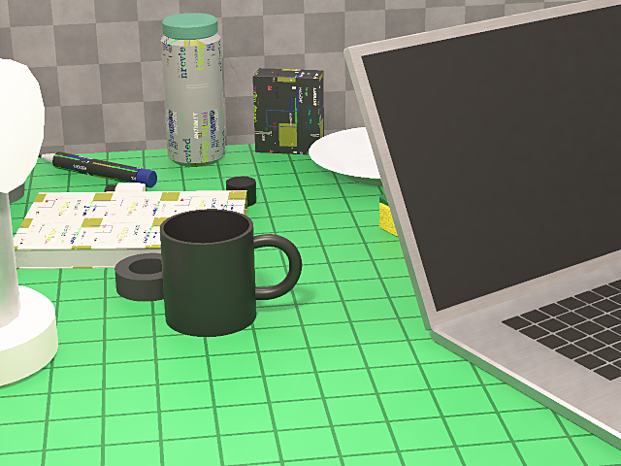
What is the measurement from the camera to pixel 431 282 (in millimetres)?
999

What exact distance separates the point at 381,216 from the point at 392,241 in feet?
0.099

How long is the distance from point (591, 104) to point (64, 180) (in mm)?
536

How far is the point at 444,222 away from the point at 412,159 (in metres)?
0.054

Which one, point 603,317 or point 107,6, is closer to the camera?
point 603,317

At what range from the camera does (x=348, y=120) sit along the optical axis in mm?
1761

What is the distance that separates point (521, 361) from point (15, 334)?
36.1cm

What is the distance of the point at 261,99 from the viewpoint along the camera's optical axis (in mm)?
1378

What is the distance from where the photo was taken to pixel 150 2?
65.57 inches

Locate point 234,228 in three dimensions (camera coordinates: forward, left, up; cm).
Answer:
(104.2, 6.0, 0.3)

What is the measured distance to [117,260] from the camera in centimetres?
113.0

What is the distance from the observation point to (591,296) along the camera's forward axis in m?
1.035

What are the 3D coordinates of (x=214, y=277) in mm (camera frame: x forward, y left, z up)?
(991, 72, -33)

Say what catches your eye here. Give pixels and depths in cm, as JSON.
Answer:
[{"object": "jar", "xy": [193, 89], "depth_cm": 132.6}]

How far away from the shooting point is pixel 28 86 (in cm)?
91.5

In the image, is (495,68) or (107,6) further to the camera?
(107,6)

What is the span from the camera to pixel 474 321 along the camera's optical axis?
1000 millimetres
